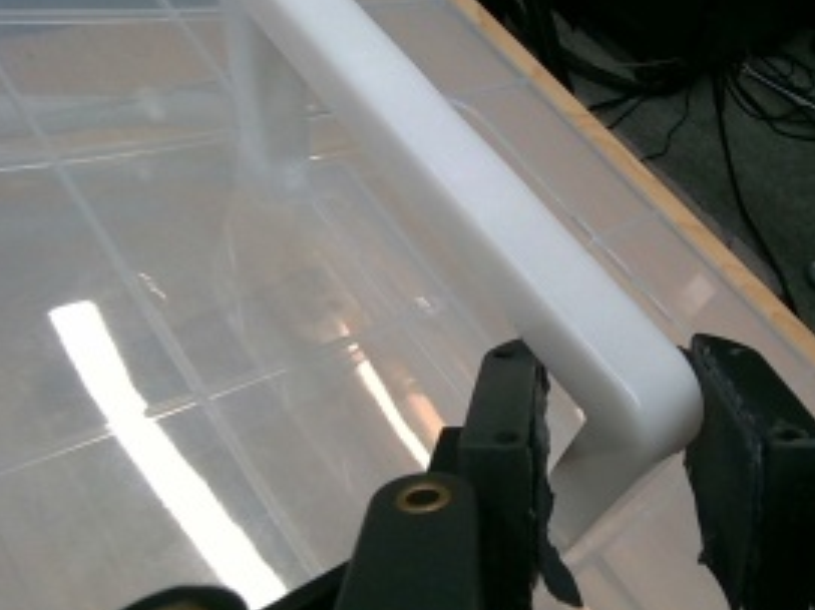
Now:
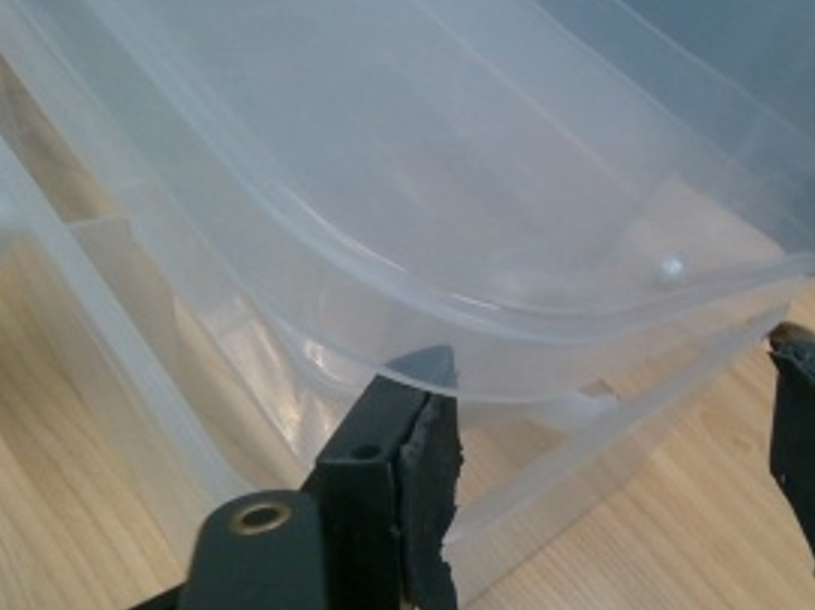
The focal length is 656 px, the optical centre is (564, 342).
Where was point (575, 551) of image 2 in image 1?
out of view
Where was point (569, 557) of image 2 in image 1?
out of view
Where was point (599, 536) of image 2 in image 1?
out of view
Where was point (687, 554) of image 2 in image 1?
out of view
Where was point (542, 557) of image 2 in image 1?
out of view
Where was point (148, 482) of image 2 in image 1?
out of view
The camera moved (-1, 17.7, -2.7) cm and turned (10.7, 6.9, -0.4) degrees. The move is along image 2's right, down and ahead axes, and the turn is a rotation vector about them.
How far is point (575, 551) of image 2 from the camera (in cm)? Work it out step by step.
Same point in image 1: out of view, so can't triangulate
Depth by eye ≈ 23.8 cm
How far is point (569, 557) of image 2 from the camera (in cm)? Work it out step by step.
Same point in image 1: out of view, so can't triangulate
Depth by eye ≈ 23.6 cm
